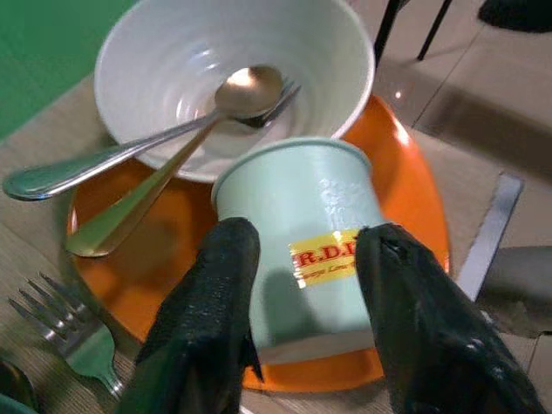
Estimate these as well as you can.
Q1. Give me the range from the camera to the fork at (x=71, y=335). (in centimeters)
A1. 19

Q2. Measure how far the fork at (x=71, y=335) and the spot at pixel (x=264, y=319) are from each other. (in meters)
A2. 0.12

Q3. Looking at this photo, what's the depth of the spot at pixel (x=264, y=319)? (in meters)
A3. 0.13

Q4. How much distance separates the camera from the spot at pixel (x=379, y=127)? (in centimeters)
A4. 24

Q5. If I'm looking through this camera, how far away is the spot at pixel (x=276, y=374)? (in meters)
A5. 0.17

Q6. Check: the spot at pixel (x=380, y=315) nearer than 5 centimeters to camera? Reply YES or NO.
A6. NO

